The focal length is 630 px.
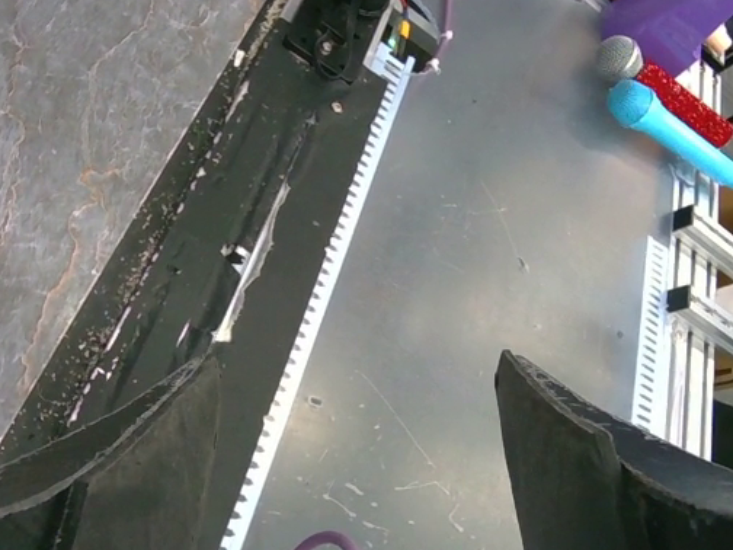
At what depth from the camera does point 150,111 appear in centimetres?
45.5

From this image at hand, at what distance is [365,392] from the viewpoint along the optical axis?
1.540ft

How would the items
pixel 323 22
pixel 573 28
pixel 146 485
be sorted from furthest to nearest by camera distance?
pixel 573 28
pixel 323 22
pixel 146 485

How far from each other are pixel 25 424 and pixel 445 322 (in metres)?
0.32

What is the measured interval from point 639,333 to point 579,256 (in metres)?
0.11

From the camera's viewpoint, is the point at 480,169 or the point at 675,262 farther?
the point at 675,262

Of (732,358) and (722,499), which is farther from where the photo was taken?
(732,358)

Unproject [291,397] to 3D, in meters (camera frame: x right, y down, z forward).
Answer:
(-0.052, 0.086, 0.439)

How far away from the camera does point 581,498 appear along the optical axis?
9.2cm

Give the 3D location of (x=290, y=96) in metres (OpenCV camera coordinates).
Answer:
(-0.062, -0.146, 0.519)

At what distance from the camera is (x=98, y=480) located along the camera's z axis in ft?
0.26

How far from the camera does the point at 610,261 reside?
66.6cm

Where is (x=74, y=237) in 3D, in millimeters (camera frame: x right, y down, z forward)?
(-186, -24, 401)

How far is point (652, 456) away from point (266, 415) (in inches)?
14.34

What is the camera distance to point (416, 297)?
0.52m

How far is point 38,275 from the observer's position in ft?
1.26

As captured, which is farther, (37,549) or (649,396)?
(649,396)

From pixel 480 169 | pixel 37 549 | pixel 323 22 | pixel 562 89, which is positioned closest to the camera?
pixel 37 549

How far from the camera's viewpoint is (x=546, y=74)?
0.71 m

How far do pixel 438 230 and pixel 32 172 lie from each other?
12.51 inches

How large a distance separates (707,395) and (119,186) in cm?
63.2

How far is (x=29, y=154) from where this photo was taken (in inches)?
15.83

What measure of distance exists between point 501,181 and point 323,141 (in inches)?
7.57
